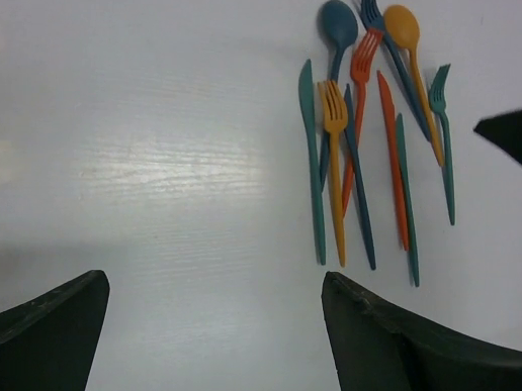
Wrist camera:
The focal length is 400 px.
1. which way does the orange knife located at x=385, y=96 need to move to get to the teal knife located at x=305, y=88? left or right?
left
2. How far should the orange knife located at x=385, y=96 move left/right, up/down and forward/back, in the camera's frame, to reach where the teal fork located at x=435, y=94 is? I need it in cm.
right 6.3, up 1.1, forward 2.4
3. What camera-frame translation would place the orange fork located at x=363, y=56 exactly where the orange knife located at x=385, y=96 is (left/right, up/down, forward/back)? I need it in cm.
right 2.9, down 3.1, forward 2.0
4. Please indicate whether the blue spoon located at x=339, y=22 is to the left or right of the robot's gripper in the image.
right
